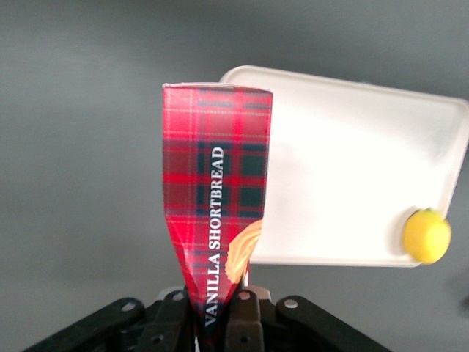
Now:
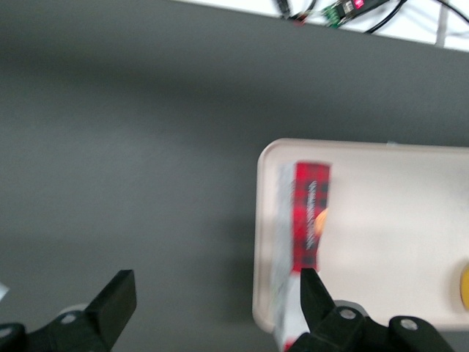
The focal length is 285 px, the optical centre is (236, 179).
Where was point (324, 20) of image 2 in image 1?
out of view
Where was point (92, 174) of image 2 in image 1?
[23, 85]
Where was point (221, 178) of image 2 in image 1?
hidden
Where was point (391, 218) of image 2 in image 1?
[351, 162]
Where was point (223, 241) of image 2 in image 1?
hidden
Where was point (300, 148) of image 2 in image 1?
[266, 77]
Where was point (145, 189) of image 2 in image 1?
[88, 108]
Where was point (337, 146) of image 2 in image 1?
[307, 79]
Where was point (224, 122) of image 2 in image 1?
[183, 36]
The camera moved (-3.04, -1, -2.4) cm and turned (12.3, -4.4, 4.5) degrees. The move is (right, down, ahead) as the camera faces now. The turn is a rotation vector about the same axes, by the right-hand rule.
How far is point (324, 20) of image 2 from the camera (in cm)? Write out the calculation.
Match in image 1: out of view, so can't triangulate
Depth ≈ 41.5 cm
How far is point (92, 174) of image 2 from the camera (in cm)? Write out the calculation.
Match in image 1: (23, 85)
Lens distortion: small
Corrected for the turn = (23, 85) rotated by (-12.3, 4.4, -4.5) degrees = (59, 167)
Disparity in x = 59 - 92 = -33 px
Pixels from centre = 59 - 236 = -177 px
Depth = (focal length × move right - pixels from centre × move ahead) / disparity = (285 × (-3.04) - (-177) × (-2.4)) / (-33) = (-866.4 - 424.8) / (-33) = -1291.2 / (-33) = 39.1 cm
